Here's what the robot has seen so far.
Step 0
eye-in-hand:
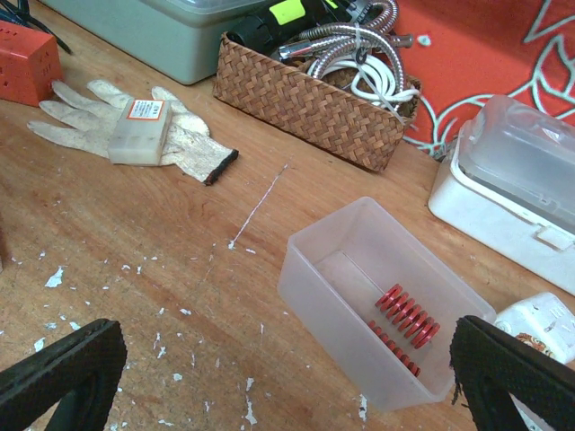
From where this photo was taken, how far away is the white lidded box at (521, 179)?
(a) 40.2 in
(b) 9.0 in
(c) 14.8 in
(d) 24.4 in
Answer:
(c)
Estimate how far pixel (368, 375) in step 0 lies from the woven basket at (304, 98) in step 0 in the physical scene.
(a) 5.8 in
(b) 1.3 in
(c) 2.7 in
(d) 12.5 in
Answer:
(d)
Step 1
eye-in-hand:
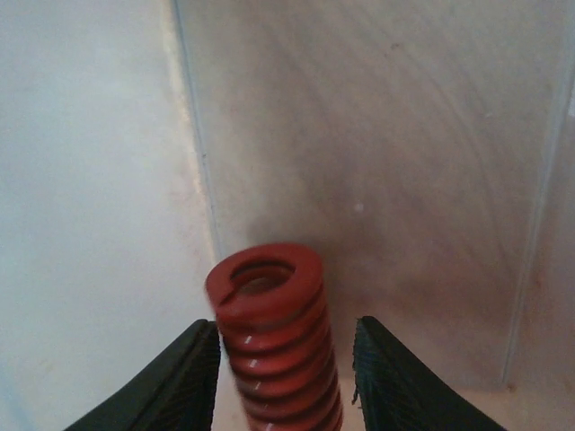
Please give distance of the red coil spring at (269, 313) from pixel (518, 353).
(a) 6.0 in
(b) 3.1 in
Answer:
(b)
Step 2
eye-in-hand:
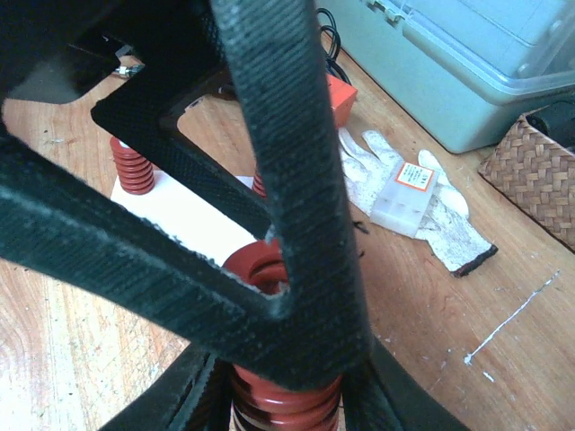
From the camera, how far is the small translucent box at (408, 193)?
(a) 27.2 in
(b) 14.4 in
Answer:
(b)
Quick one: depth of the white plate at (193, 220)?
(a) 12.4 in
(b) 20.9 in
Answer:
(a)
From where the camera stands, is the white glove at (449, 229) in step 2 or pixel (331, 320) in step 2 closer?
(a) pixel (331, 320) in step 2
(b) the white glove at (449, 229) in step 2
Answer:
(a)
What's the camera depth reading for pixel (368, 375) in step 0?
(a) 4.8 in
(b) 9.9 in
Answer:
(b)
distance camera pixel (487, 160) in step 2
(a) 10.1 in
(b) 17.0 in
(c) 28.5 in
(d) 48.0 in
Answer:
(b)
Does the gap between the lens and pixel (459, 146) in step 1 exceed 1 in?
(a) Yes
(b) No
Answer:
(a)
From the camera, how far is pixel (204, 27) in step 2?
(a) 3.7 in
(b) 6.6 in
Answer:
(a)
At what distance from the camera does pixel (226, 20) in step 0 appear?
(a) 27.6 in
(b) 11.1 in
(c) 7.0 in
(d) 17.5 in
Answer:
(d)
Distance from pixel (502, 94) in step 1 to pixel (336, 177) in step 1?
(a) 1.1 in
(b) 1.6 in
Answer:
(b)
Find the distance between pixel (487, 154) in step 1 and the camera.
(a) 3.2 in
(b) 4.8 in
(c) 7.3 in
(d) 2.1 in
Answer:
(a)
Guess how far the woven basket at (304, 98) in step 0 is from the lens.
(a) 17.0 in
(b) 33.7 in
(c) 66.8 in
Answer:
(a)
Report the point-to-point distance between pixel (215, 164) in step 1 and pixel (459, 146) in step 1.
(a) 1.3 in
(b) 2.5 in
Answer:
(b)
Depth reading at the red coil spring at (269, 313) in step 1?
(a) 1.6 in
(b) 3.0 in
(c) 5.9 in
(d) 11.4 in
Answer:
(b)
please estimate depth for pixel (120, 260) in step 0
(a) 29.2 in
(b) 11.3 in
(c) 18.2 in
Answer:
(b)
